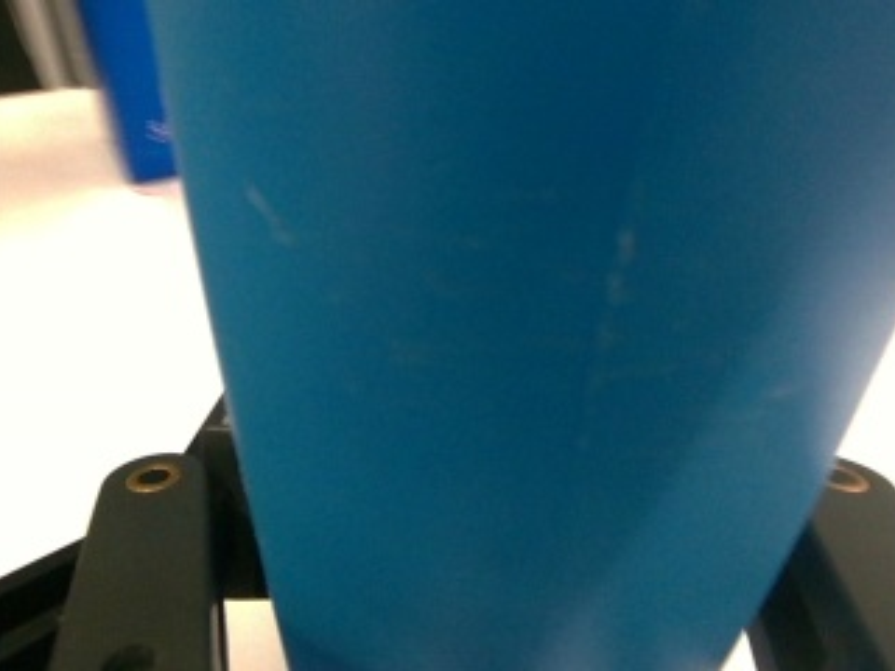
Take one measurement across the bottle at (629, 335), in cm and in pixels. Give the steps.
Physical span ≈ 5.3 cm
Endpoints: (216, 335), (888, 335)
Span in pixels = 888 - 216 = 672 px
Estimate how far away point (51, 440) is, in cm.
20.9
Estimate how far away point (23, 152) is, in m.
0.405
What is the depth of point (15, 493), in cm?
19.1
